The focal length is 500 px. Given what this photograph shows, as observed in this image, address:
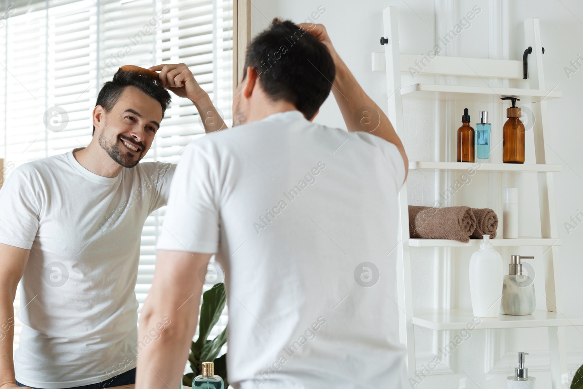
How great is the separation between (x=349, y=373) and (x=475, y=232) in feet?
2.87

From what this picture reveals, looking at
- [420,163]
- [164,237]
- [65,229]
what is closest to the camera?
[164,237]

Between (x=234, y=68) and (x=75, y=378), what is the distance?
2.32 feet

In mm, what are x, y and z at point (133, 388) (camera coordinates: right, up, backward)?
(-292, -357, -925)

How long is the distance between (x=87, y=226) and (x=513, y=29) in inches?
55.3

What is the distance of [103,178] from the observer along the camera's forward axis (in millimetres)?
899

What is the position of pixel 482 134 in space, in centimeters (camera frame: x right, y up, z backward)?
(56, 18, -149)

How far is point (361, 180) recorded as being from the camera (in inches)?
27.4

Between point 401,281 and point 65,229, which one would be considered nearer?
point 65,229

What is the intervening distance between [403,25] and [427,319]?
33.9 inches

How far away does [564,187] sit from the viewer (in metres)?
1.63

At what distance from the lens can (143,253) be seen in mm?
939

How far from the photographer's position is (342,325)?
2.21 feet

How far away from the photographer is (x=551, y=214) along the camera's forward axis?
1.51 meters

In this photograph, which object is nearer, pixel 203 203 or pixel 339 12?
pixel 203 203

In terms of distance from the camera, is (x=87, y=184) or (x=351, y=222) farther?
(x=87, y=184)

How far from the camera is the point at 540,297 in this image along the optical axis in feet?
5.24

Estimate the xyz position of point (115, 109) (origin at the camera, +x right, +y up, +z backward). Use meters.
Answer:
(-0.32, 0.15, -0.91)

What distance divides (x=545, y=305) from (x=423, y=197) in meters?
0.52

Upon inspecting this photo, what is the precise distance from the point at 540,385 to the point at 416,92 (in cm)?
101

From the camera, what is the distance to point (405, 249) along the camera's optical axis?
1.39 m

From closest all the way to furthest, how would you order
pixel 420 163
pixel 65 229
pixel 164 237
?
1. pixel 164 237
2. pixel 65 229
3. pixel 420 163

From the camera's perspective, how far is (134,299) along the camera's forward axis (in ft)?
2.99
